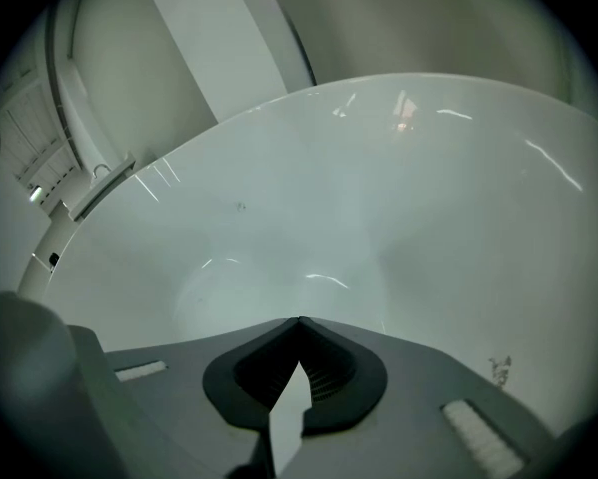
- Find the tub wall. Give the pixel, then the depth in cm.
- (379,203), 24.0 centimeters
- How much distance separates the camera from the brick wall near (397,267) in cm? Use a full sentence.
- I can't tell, because I don't see any brick wall.
- Which is the far one, pixel (310,144) or pixel (379,265)? Use a full sentence.
- Of pixel (310,144) and pixel (379,265), the more remote from the camera is pixel (379,265).
